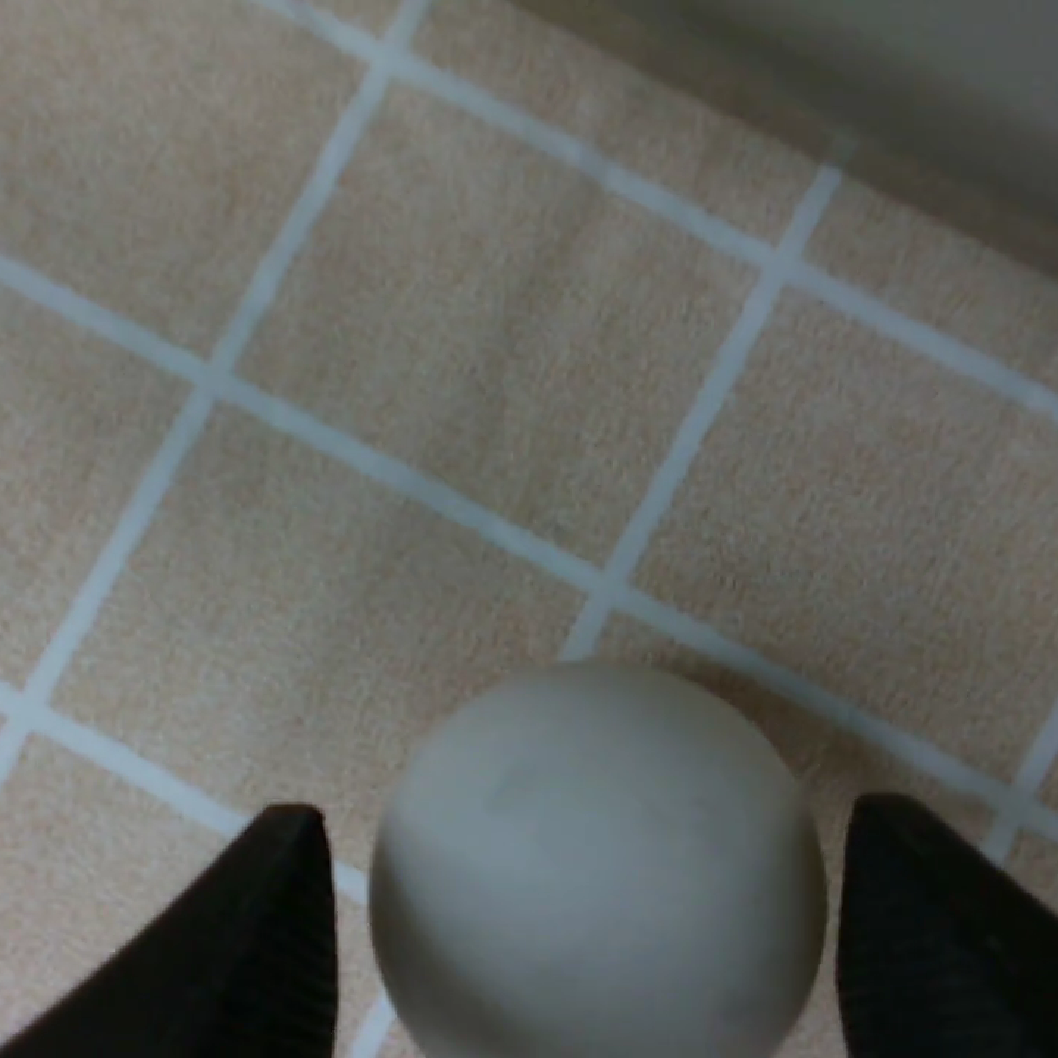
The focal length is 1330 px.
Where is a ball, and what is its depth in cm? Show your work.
Position in the image: (603, 872)
Endpoints: (373, 860), (822, 860)
Apparent span = 822 - 373 = 449 px
Actual span ≈ 3.7 cm
Depth = focal length × actual span / apparent span = 1330 × 3.7 / 449 = 11.0 cm
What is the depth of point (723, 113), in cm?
14.3
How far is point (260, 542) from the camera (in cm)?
13.9
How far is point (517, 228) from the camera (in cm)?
14.3
